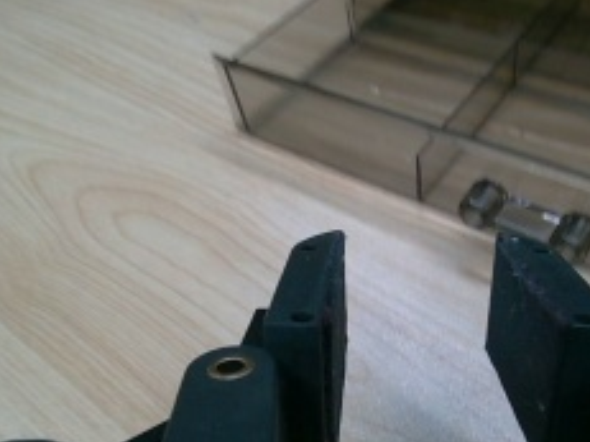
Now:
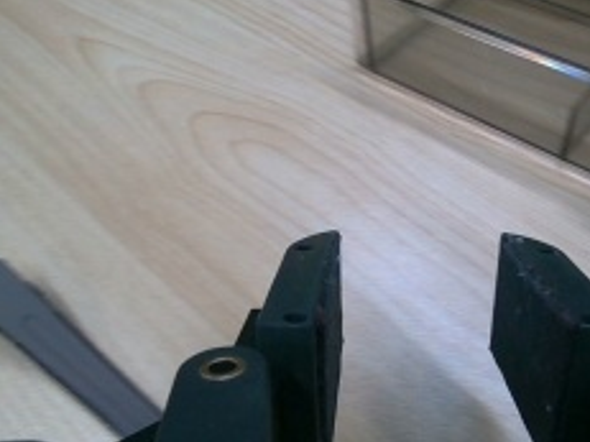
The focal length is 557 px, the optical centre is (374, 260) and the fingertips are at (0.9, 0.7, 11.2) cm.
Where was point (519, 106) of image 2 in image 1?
[377, 157]
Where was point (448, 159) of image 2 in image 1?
[316, 212]
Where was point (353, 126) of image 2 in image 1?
[230, 188]
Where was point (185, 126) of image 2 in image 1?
[70, 202]
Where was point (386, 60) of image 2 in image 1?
[264, 124]
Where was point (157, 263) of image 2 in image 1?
[35, 337]
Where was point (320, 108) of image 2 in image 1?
[200, 174]
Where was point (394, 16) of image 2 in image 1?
[261, 87]
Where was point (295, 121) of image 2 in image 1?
[175, 188]
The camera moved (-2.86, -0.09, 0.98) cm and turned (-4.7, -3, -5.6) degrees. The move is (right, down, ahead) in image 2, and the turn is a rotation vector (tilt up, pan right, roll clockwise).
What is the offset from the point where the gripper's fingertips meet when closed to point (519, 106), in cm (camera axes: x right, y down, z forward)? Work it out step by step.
Same point in image 1: (377, 157)
Lens distortion: small
With the camera's turn undone = (377, 157) rotated by (4.7, 3, 5.6) degrees = (419, 111)
Parallax in x = 419 − 519 = -100 px
Pixels from centre = 419 − 374 = 45 px
Depth = (focal length × move right − pixels from centre × move ahead) / parallax = (557 × (-2.86) − 45 × 0.98) / (-100) = (-1593.02 − 44.1) / (-100) = -1637.12 / (-100) = 16.4 cm
Right of the camera = (x − centre x) × depth / focal length = (519 − 374) × 16.4 / 557 = 4.3 cm
Down from the camera = (y − centre y) × depth / focal length = (106 − 260) × 16.4 / 557 = -4.5 cm
Offset = (right, down, depth) − fingertips = (4.3, -4.5, 16.4) − (0.9, 0.7, 11.2) = (3.4, -5.2, 5.2) cm
Between the fingers? no
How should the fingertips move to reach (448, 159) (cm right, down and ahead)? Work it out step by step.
Same point in image 1: (316, 212)
Lens distortion: small
With the camera's turn undone = (316, 212) rotated by (4.7, 3, 5.6) degrees = (352, 162)
Parallax in x = 352 − 448 = -96 px
Pixels from centre = 352 − 374 = -22 px
Depth = (focal length × move right − pixels from centre × move ahead) / parallax = (557 × (-2.86) − (-22) × 0.98) / (-96) = (-1593.02 − (-21.56)) / (-96) = -1571.46 / (-96) = 16.4 cm
Right of the camera = (x − centre x) × depth / focal length = (448 − 374) × 16.4 / 557 = 2.2 cm
Down from the camera = (y − centre y) × depth / focal length = (159 − 260) × 16.4 / 557 = -3.0 cm
Offset = (right, down, depth) − fingertips = (2.2, -3.0, 16.4) − (0.9, 0.7, 11.2) = (1.3, -3.7, 5.2) cm
Between the fingers? no
